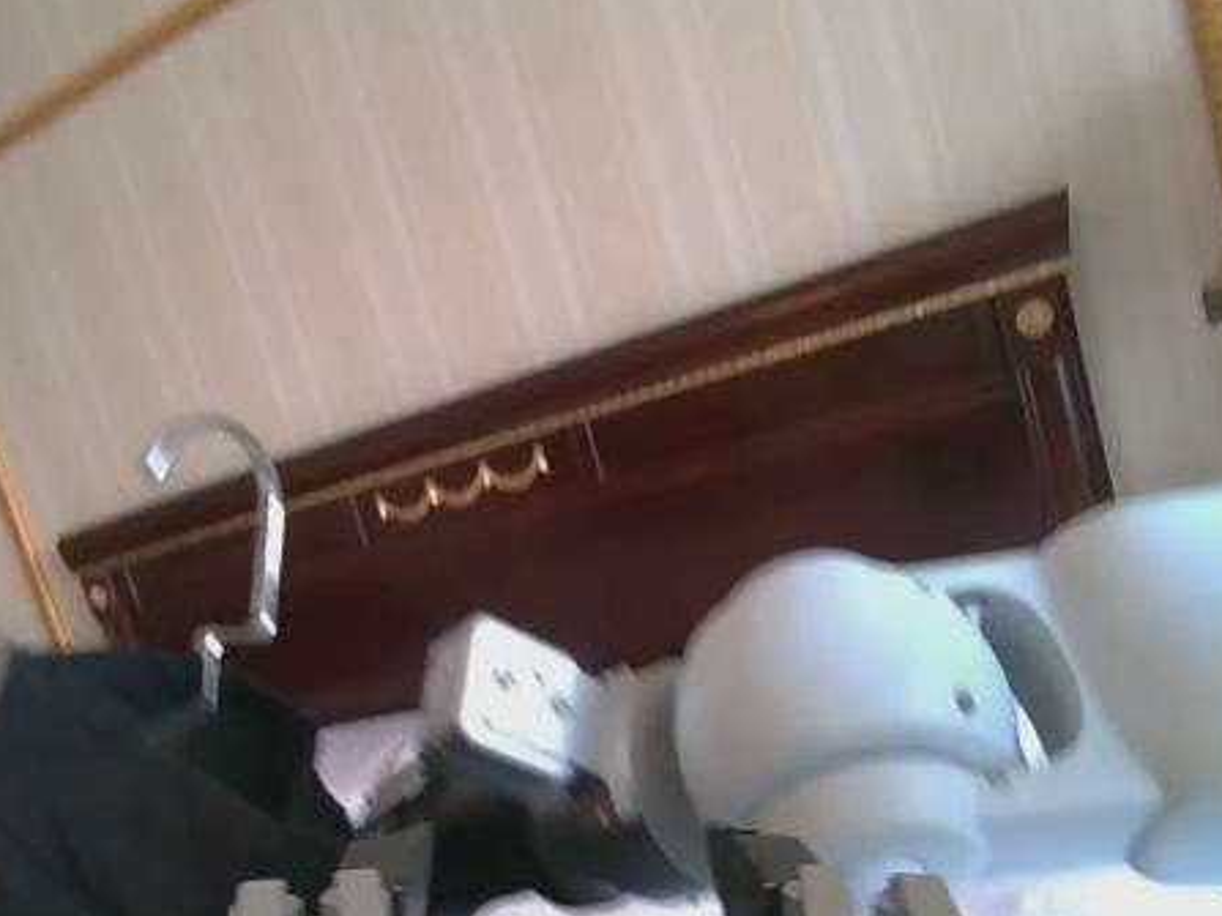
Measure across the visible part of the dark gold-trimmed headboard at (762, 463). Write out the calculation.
Physical size ≈ 144.2 cm
Edge pixels: (282, 628), (1078, 355)
Size in pixels = sqrt((1078 - 282)^2 + (628 - 355)^2) = 842 px
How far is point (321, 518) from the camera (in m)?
2.002
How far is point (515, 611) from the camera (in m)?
1.894
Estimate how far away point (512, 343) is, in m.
1.798
